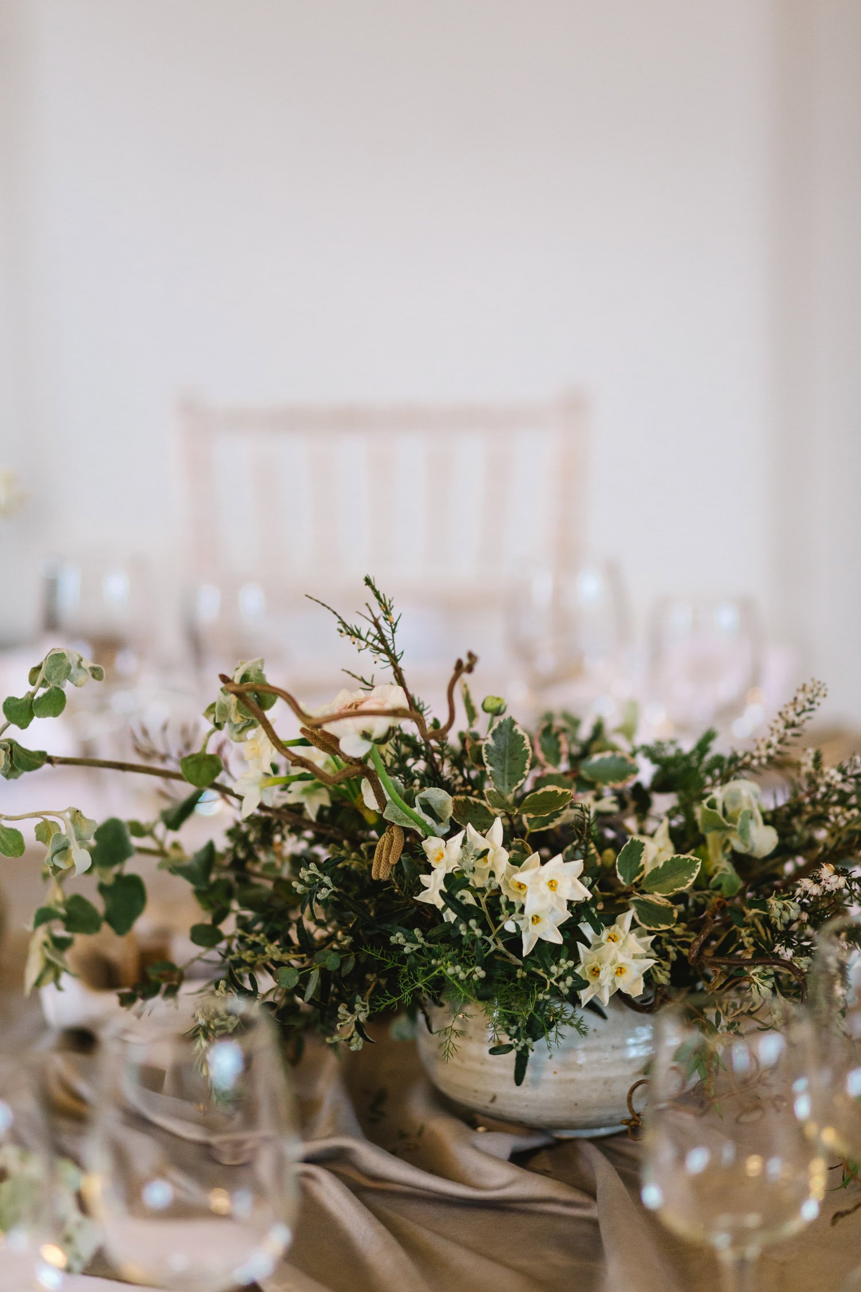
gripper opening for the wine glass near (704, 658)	0.3ft
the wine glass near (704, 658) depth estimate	4.8ft
